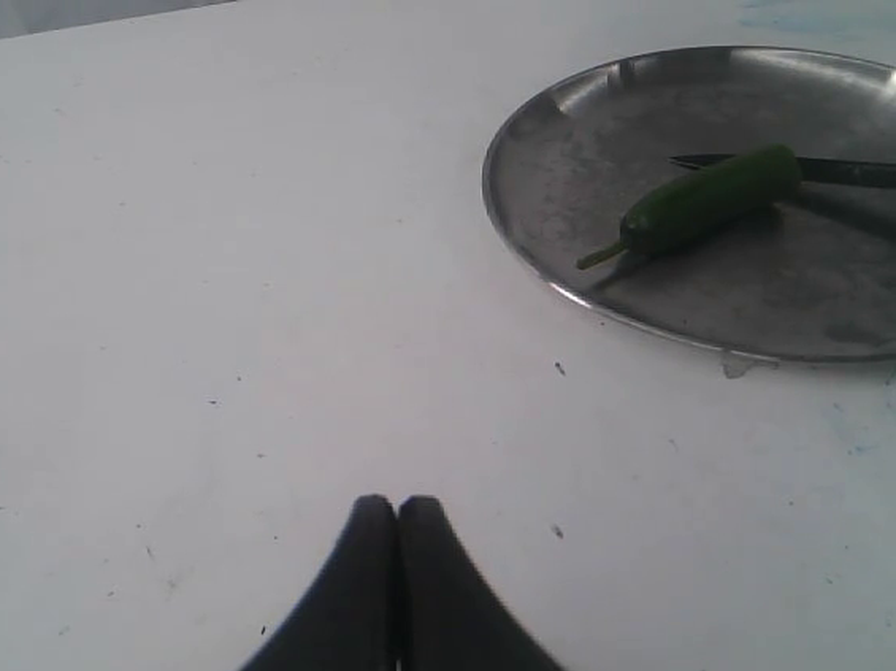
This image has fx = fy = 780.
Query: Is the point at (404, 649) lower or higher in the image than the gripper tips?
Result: In the image, the point at (404, 649) appears lower than the gripper tips.
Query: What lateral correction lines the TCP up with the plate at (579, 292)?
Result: The TCP must translate sideways to align with the plate at (579, 292), by 8.1 cm right.
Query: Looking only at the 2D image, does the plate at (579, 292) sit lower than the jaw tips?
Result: No.
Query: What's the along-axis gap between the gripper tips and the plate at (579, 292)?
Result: Looking down the gripper's axis, the fingertips are behind the plate at (579, 292) by 22.0 cm.
